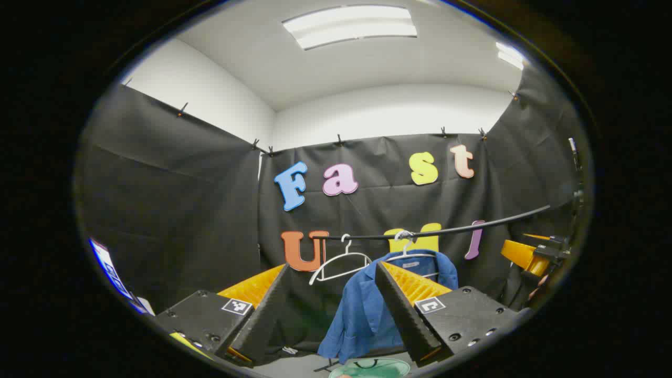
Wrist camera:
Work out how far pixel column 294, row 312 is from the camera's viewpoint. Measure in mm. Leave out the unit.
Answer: 838
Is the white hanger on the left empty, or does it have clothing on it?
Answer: The white hanger on the left is empty.
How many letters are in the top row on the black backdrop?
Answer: There are four letters in the top row.
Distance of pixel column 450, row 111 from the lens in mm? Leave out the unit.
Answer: 1327
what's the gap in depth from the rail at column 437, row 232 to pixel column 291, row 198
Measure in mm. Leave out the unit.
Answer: 660
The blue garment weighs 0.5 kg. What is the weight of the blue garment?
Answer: 0.5 kg
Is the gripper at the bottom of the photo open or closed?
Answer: The gripper is open.
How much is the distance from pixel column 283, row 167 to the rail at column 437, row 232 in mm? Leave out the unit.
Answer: 1027
